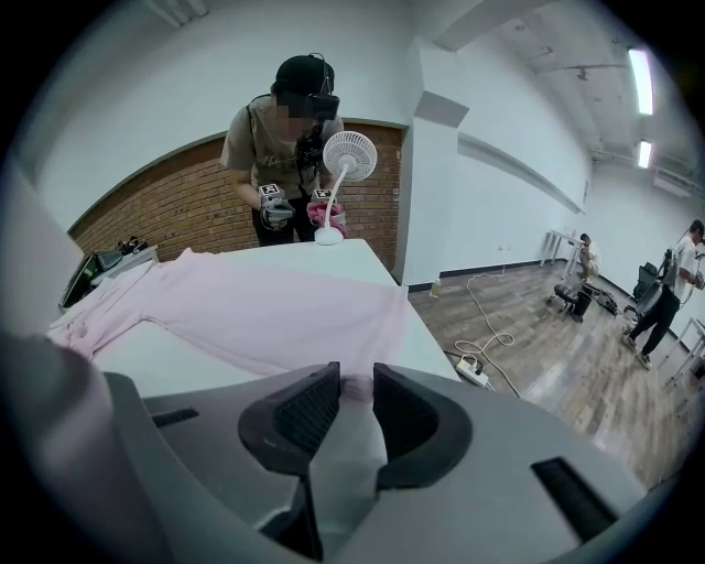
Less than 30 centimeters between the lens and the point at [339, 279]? yes
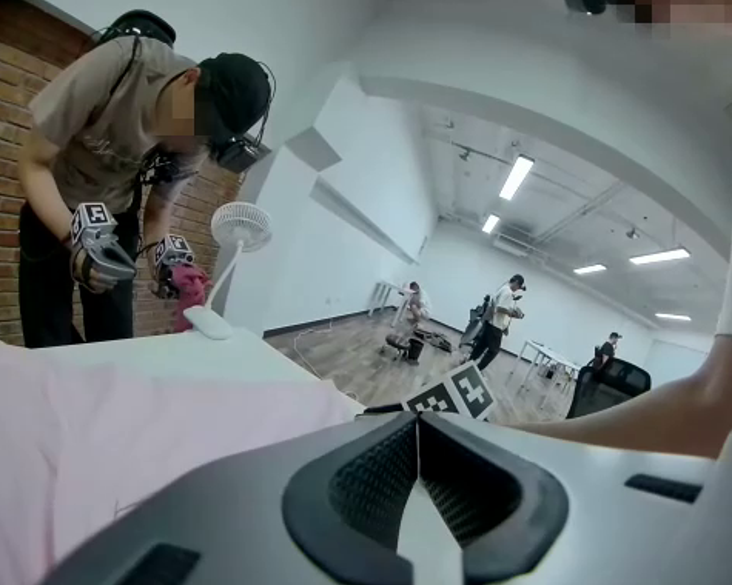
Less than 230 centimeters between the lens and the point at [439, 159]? no
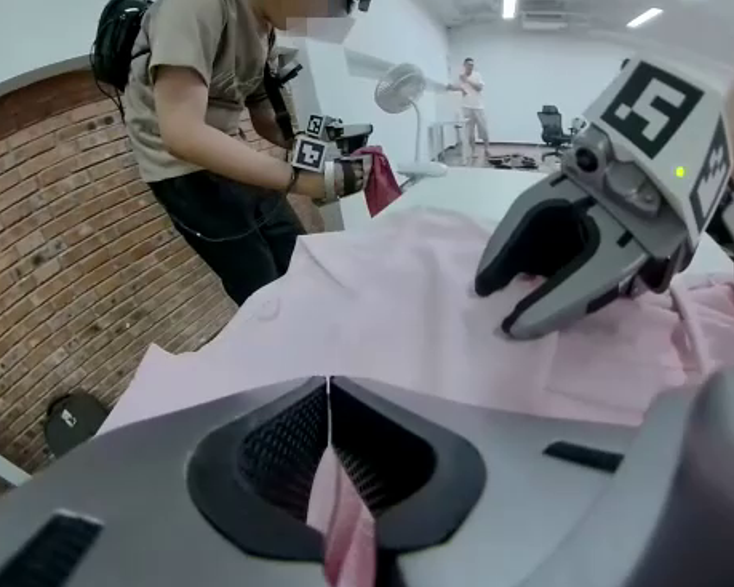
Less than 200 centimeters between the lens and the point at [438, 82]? no
